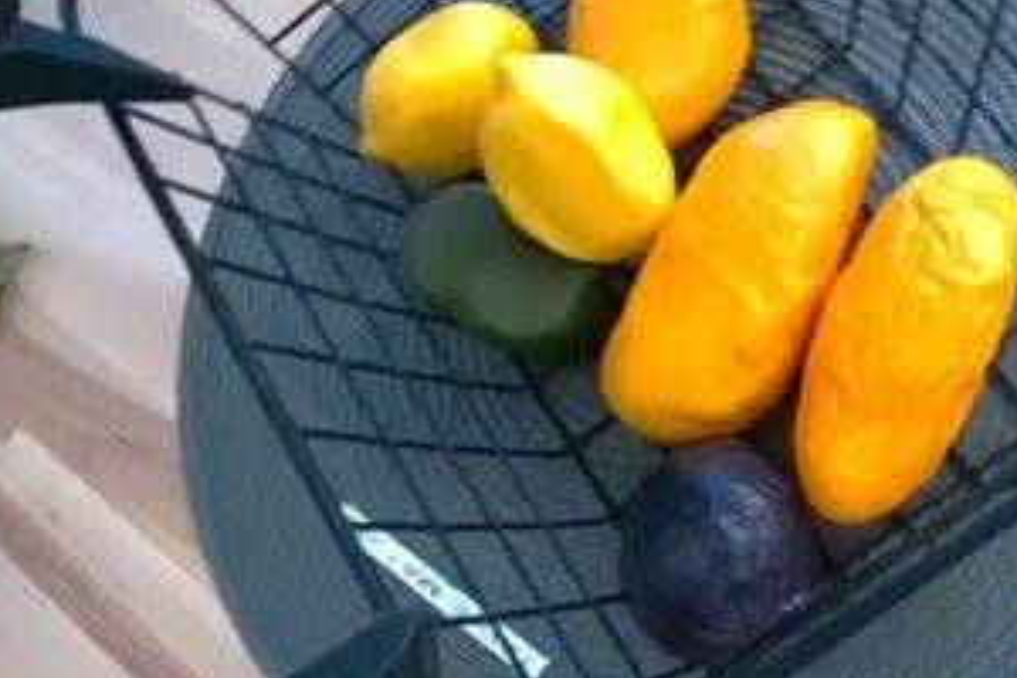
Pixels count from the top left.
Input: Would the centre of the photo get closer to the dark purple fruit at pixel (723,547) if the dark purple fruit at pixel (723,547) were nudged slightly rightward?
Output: No
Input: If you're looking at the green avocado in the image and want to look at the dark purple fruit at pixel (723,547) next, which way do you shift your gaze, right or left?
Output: Right
